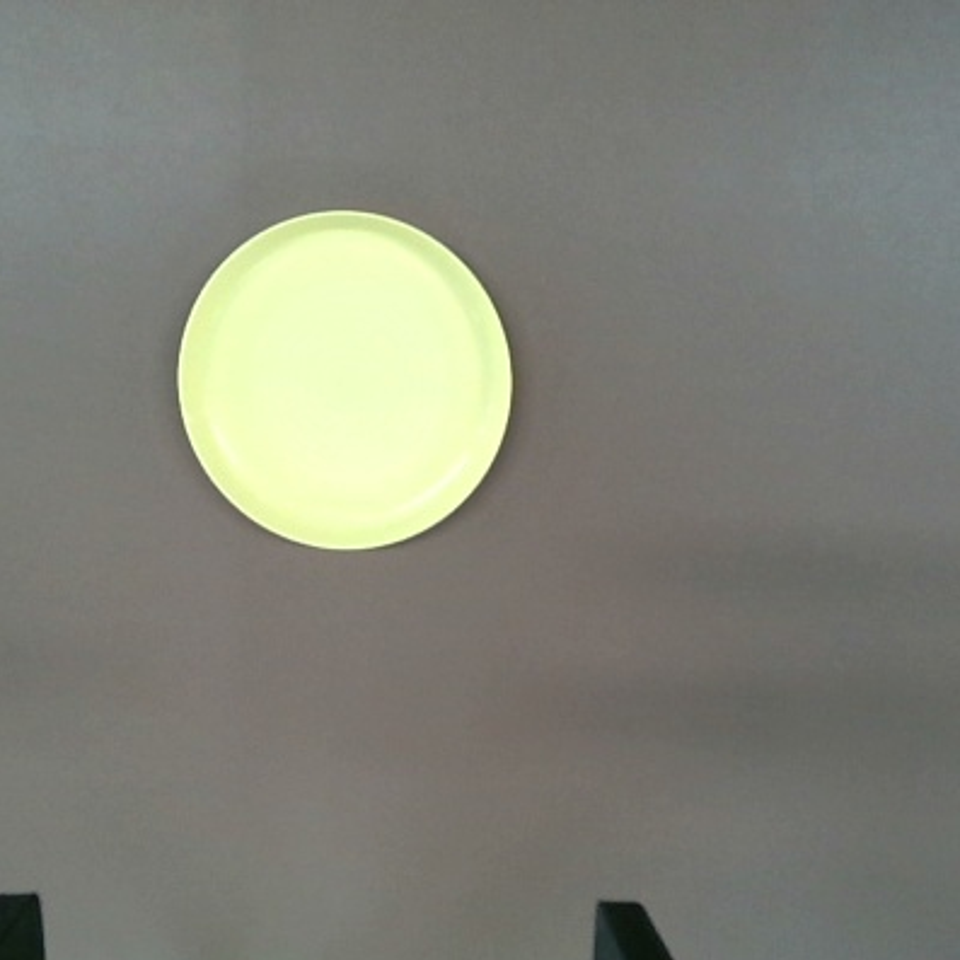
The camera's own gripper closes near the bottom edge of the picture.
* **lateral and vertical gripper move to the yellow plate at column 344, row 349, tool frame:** 1.1 centimetres left, 14.9 centimetres up.
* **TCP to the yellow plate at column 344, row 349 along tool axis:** 38.2 centimetres.
